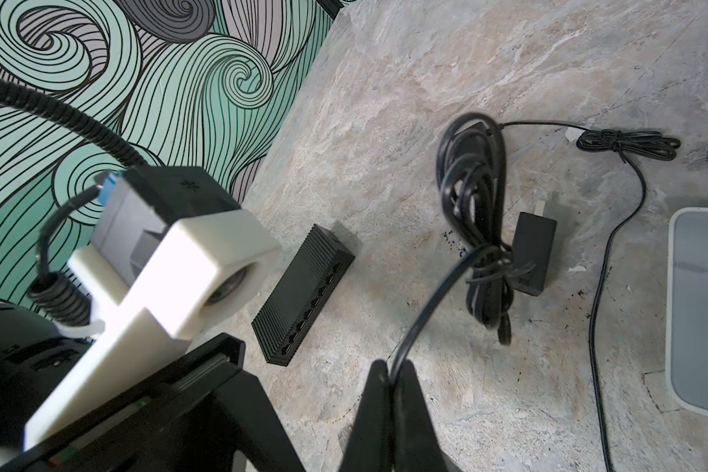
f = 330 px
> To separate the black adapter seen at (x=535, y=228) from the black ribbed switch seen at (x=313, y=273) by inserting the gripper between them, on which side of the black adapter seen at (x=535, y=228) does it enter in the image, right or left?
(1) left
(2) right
(1)
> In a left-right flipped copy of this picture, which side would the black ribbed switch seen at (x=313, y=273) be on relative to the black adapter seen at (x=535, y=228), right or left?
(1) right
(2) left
(1)
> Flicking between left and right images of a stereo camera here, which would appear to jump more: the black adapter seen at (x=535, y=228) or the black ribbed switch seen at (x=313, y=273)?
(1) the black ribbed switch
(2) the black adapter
(2)
